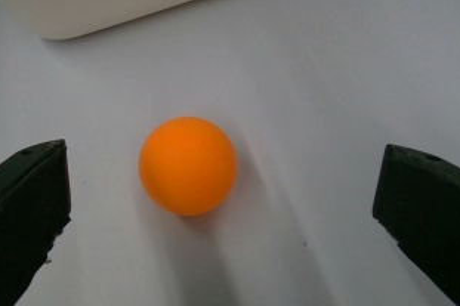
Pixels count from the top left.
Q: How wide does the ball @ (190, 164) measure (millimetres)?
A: 38 millimetres
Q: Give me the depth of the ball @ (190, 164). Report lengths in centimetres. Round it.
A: 12 centimetres
